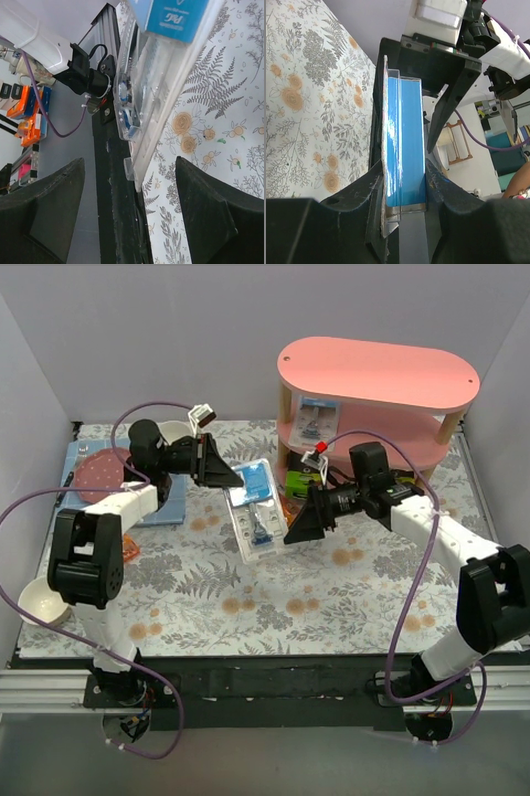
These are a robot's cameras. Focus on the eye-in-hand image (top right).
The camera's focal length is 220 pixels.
[request] What's the 3D distance the surface at x=308, y=205 to the surface at x=490, y=86?
[reply] Approximately 22.5 inches.
[request] camera to the surface at x=357, y=254 distance pls
[reply] Approximately 2.5 inches.
[request] Report the depth value at the surface at x=400, y=154.
[reply] Approximately 4.4 inches.
[request] How far does the camera sit from the surface at x=502, y=25?
[reply] Approximately 15.0 inches.
